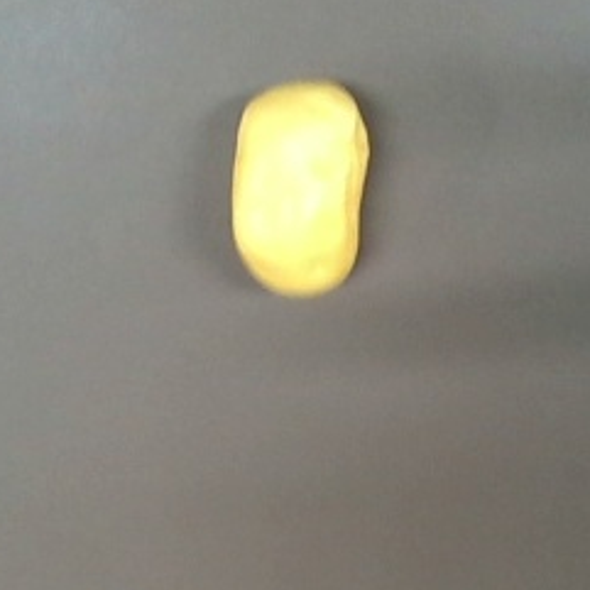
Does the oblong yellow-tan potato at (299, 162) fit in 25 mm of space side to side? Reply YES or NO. NO
